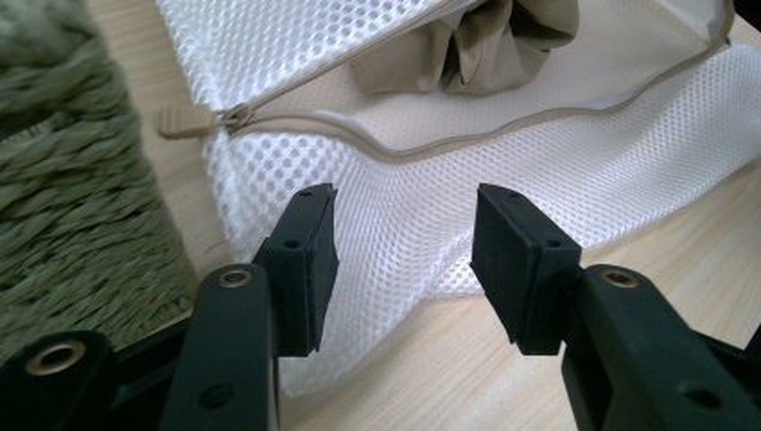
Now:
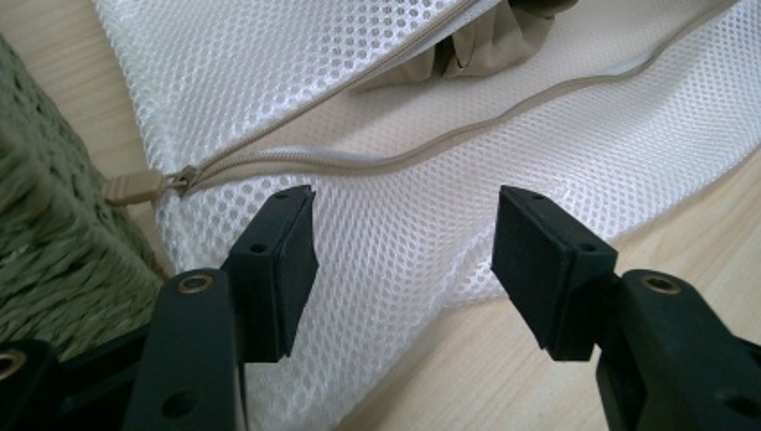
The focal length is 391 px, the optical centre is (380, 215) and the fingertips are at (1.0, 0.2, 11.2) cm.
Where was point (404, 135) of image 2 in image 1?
[405, 138]
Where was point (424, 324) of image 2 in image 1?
[408, 307]
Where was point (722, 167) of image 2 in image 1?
[680, 201]
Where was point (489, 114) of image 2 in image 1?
[482, 129]
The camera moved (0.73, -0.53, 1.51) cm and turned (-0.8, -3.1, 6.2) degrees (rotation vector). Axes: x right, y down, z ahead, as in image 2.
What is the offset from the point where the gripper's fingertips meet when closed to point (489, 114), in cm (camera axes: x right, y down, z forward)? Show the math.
Match in image 1: (482, 129)
Lens distortion: small
Corrected for the turn = (482, 129) rotated by (0.8, 3.1, -6.2) degrees = (495, 110)
Parallax in x = 495 - 489 = 6 px, too small to triangulate
Depth by eye ≈ 19.1 cm
Right of the camera = (x - centre x) * depth / focal length = (489 - 380) * 19.1 / 391 = 5.3 cm
Down from the camera = (y - centre y) * depth / focal length = (114 - 215) * 19.1 / 391 = -4.9 cm
From the fingertips = (right, down, depth) - fingertips = (5.3, -4.9, 19.1) - (1.0, 0.2, 11.2) = (4.3, -5.1, 7.9) cm
Would closing now pinch that exact spot? no
